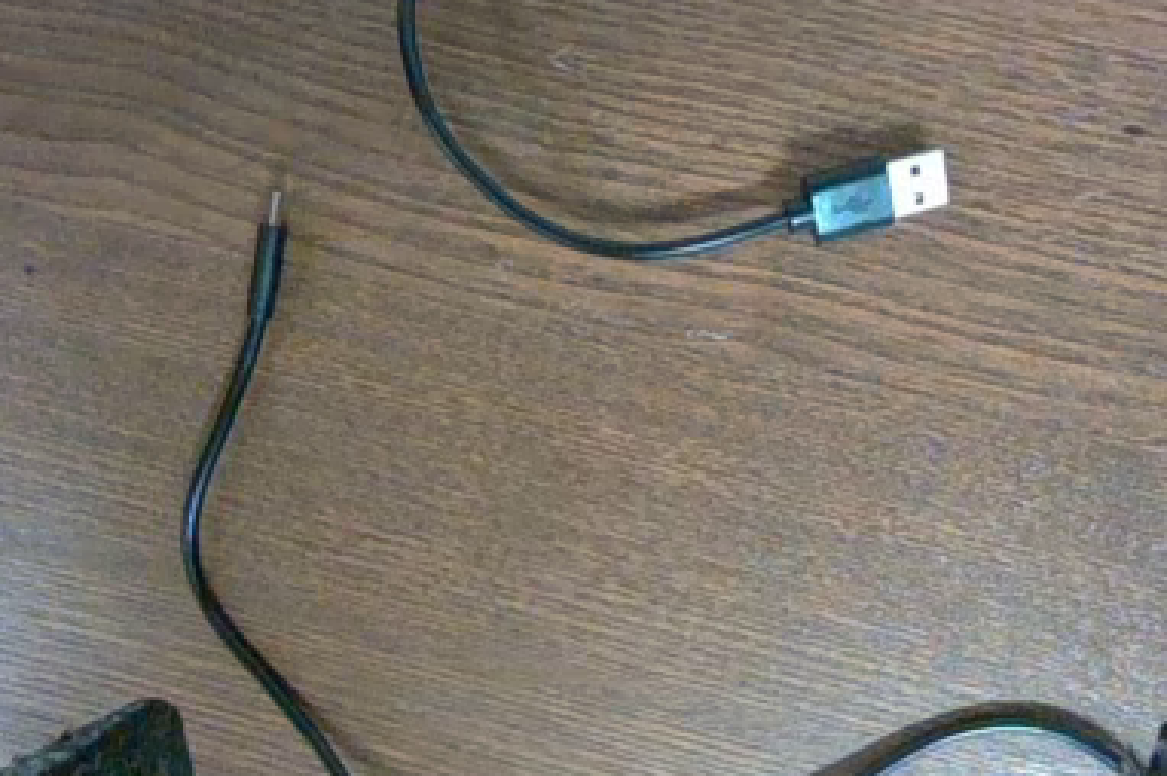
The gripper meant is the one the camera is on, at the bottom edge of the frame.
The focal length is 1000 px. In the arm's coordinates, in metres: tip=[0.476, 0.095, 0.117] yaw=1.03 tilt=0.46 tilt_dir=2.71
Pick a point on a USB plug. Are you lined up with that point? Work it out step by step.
USB plug: at (878, 190)
Spot straight below the gripper: (708, 572)
Error right in the image ~ 0.036 m
Error up in the image ~ 0.081 m
Image right, in the arm's axes = (cos(yaw), sin(yaw)) = (cos(1.03), sin(1.03)) = (0.515, 0.857)
Image up, in the arm's axes = (-sin(yaw), cos(yaw)) = (-0.857, 0.515)
Move = error right * image right + error up * image up = 0.036 * (0.515, 0.857) + 0.081 * (-0.857, 0.515) = (-0.051, 0.073) m
New position = tip + move = (0.476, 0.095) + (-0.051, 0.073) = (0.425, 0.168) m
Length of the move = sqrt((-0.051)**2 + 0.073**2) = 0.089 m
Lined up (within 0.02 m)? 0.089 >= 0.02, so no
